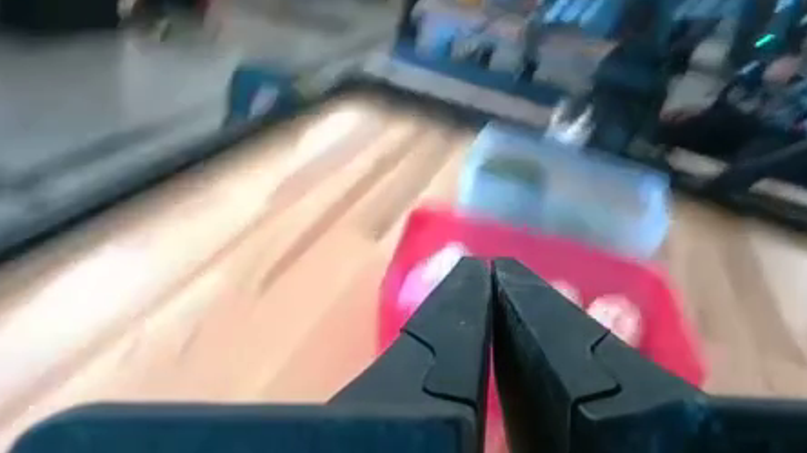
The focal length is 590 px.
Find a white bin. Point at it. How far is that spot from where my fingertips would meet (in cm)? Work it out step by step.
Where the fingertips would meet: pixel (494, 288), depth ≈ 11.0 cm
White bin: pixel (542, 186), depth ≈ 51.3 cm
Forward = object depth - fingertip depth = 51.3 - 11.0 = 40.3 cm
Right of the fingertips ≈ 7.9 cm
Down from the fingertips ≈ -1.8 cm
Straight-line distance = √(forward² + right² + down²) = √(40.3² + 7.9² + (-1.8)²) = 41.1 cm
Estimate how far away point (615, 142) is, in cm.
74.8
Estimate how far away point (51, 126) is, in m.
2.327
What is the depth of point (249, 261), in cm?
42.1
